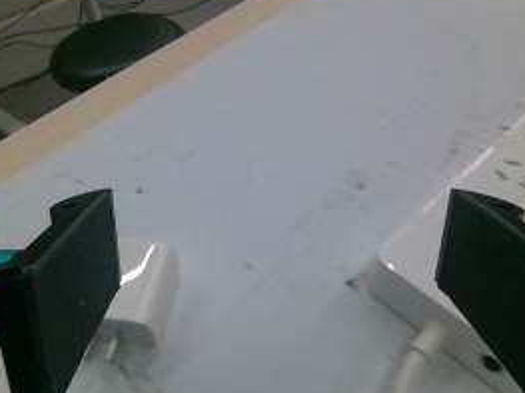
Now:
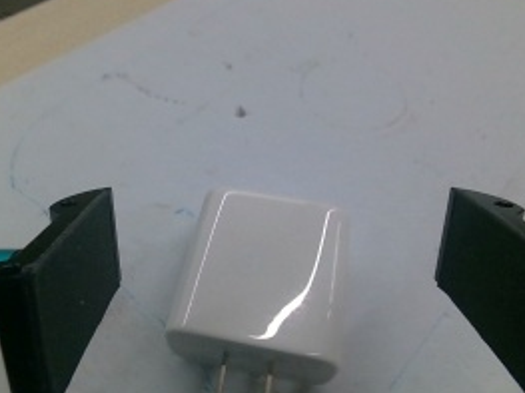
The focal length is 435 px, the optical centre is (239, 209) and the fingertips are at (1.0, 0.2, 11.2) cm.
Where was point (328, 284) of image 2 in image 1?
[146, 283]
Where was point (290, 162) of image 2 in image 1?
[164, 219]
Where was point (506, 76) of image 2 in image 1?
[321, 146]
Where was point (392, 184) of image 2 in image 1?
[227, 226]
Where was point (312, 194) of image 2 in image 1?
[171, 237]
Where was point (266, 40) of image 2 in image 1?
[164, 140]
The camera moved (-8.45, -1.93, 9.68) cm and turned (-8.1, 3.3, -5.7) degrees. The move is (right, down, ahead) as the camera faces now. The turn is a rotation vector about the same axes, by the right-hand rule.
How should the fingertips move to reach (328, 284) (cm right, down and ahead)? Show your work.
In image 1: (146, 283)
Lens distortion: small
With the camera's turn undone = (146, 283) rotated by (8.1, -3.3, 5.7) degrees = (117, 211)
Disparity in x = 117 - 328 = -211 px
Pixels from centre = 117 - 239 = -122 px
Depth = (focal length * move right - pixels from centre * move ahead) / disparity = (435 * (-8.45) - (-122) * 9.68) / (-211) = (-3675.75 - (-1180.96)) / (-211) = -2494.79 / (-211) = 11.8 cm
Right of the camera = (x - centre x) * depth / focal length = (328 - 239) * 11.8 / 435 = 2.4 cm
Down from the camera = (y - centre y) * depth / focal length = (284 - 209) * 11.8 / 435 = 2.0 cm
From the fingertips = (right, down, depth) - fingertips = (2.4, 2.0, 11.8) - (1.0, 0.2, 11.2) = (1.4, 1.8, 0.6) cm
Would the fingertips close on that exact spot? no
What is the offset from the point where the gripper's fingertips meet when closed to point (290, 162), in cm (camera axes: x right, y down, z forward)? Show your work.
In image 1: (164, 219)
Lens distortion: small
With the camera's turn undone = (164, 219) rotated by (8.1, -3.3, 5.7) degrees = (140, 148)
Disparity in x = 140 - 290 = -150 px
Pixels from centre = 140 - 239 = -99 px
Depth = (focal length * move right - pixels from centre * move ahead) / disparity = (435 * (-8.45) - (-99) * 9.68) / (-150) = (-3675.75 - (-958.32)) / (-150) = -2717.43 / (-150) = 18.1 cm
Right of the camera = (x - centre x) * depth / focal length = (290 - 239) * 18.1 / 435 = 2.1 cm
Down from the camera = (y - centre y) * depth / focal length = (162 - 209) * 18.1 / 435 = -2.0 cm
From the fingertips = (right, down, depth) - fingertips = (2.1, -2.0, 18.1) - (1.0, 0.2, 11.2) = (1.1, -2.2, 6.9) cm
Would the fingertips close on that exact spot? no
